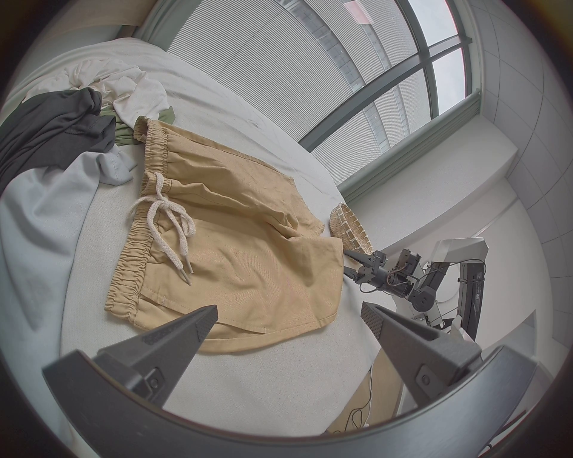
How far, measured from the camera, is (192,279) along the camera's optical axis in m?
0.154

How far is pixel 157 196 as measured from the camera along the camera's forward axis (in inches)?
5.72

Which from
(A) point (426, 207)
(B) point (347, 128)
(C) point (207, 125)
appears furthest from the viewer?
(A) point (426, 207)

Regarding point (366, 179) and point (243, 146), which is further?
point (366, 179)

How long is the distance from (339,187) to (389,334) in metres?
1.935

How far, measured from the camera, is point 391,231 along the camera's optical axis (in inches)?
65.44

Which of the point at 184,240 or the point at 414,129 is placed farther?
the point at 414,129

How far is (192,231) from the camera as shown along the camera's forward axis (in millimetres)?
168

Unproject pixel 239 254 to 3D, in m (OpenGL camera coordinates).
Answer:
(-0.070, -0.039, -0.226)

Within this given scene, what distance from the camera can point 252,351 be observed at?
0.157 metres

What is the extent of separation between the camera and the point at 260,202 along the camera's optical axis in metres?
0.239

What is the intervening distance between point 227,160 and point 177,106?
0.221m

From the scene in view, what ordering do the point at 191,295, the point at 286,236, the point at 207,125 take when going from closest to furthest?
the point at 191,295
the point at 286,236
the point at 207,125

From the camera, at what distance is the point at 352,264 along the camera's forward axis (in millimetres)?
527

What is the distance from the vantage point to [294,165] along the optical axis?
2.234 feet

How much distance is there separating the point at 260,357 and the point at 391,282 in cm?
36.1

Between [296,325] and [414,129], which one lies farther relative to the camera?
[414,129]

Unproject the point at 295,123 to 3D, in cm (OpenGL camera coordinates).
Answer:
(9.2, 93.6, -120.5)

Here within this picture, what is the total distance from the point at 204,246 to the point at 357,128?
1645 mm

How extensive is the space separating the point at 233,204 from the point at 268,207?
2.34 inches

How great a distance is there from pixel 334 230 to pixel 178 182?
49.4 centimetres

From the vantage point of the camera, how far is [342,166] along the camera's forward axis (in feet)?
5.311

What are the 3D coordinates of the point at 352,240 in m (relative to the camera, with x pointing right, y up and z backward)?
(0.224, -0.039, -0.489)
